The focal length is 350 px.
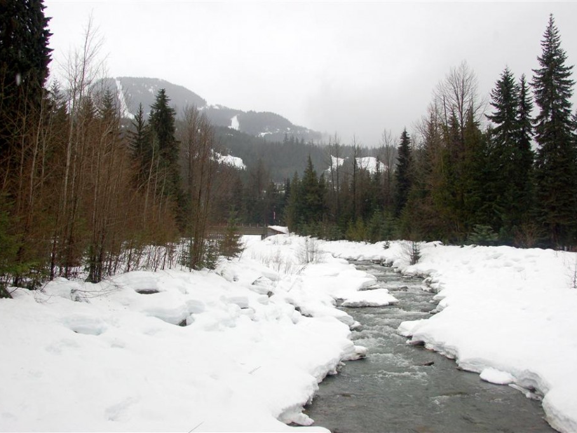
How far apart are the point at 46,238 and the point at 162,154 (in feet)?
71.8

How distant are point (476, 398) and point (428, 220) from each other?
78.4 feet

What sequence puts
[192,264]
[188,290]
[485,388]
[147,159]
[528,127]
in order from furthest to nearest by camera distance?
[528,127] → [147,159] → [192,264] → [188,290] → [485,388]

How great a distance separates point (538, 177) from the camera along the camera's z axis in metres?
23.4

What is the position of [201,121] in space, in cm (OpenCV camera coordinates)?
(-316, -346, 1278)

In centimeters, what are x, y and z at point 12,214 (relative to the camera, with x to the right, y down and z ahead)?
(-512, -4, 660)

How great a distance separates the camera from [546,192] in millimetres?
22597

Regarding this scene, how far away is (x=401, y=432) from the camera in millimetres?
5693

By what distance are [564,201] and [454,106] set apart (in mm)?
10757

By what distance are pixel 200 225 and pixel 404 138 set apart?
36525mm

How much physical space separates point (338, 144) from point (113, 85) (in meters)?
47.0

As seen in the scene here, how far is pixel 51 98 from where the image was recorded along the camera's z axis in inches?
328

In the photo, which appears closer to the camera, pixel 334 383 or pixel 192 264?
pixel 334 383

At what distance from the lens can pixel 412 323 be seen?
36.8 feet

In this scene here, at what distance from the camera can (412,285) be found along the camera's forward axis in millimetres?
18727

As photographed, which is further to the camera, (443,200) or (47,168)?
(443,200)

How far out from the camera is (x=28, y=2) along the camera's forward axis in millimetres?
13185

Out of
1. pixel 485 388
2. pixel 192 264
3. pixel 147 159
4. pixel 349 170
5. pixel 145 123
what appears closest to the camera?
pixel 485 388

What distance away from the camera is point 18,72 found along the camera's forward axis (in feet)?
40.6

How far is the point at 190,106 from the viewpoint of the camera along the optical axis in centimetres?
1389

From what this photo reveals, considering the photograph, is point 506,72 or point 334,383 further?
point 506,72

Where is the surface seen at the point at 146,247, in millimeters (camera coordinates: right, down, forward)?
(-4452, 975, 11042)

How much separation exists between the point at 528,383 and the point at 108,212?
10309 millimetres
